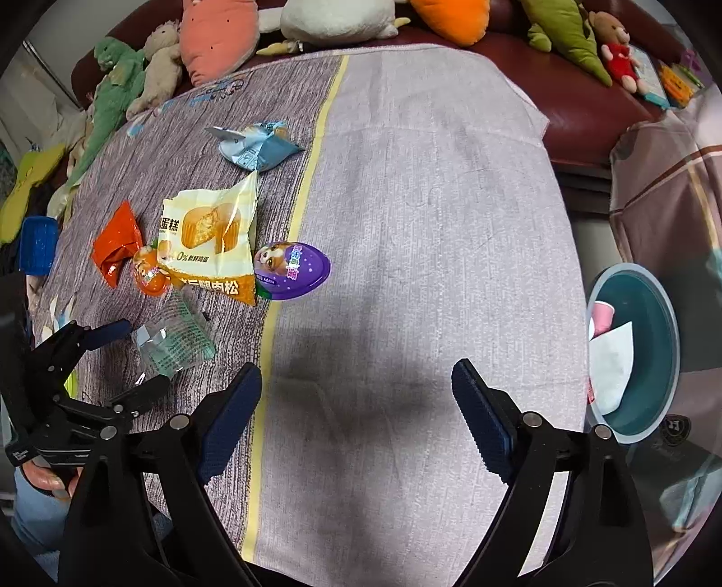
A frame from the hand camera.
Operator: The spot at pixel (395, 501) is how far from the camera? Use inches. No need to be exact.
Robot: Roughly 6 inches
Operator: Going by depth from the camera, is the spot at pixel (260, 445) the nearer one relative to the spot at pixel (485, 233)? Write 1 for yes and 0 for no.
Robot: 1
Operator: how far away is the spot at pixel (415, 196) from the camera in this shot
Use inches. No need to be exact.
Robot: Roughly 9 inches
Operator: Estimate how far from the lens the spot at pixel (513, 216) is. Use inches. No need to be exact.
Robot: Roughly 8 inches
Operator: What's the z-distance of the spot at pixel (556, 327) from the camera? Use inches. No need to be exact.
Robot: Roughly 7 inches
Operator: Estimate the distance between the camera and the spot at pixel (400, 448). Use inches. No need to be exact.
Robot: Roughly 7 inches
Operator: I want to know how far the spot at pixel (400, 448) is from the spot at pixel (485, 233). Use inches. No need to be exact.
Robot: Roughly 7 inches
